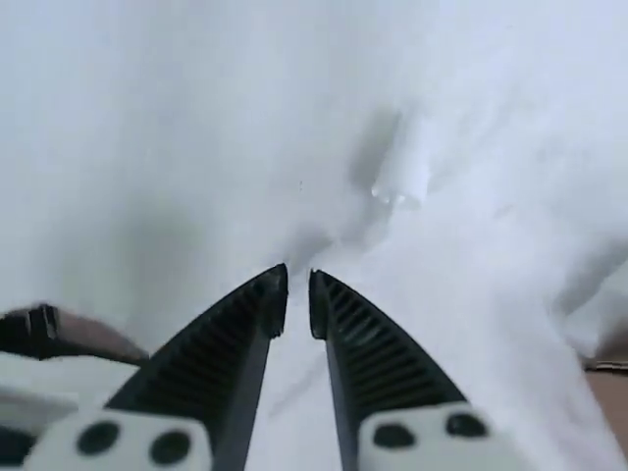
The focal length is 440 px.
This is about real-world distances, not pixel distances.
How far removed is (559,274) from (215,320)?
0.593 ft

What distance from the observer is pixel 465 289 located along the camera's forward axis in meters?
0.214

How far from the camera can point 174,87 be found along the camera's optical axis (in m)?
0.242

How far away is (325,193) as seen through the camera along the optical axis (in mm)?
228

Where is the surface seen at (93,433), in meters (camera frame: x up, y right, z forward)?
(-0.034, -0.036, 0.075)

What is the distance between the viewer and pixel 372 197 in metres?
0.227

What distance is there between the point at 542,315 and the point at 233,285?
0.483 feet

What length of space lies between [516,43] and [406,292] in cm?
15.8

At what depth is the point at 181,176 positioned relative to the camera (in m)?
0.229

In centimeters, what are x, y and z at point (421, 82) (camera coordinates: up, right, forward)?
(8.0, 6.2, 24.4)

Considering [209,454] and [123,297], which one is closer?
[209,454]

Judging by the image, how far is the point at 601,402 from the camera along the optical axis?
19.7cm

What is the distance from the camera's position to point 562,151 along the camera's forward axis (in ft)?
0.778

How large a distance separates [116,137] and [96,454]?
7.64 inches

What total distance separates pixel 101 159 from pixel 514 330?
0.718ft

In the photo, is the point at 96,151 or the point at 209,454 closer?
the point at 209,454

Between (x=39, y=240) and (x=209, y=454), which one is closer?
(x=209, y=454)

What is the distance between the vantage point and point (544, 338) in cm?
20.9

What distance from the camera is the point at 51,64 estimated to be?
0.241 metres

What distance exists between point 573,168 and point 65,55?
27.8 cm

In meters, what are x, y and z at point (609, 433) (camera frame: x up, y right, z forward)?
(-0.089, 0.132, 0.194)
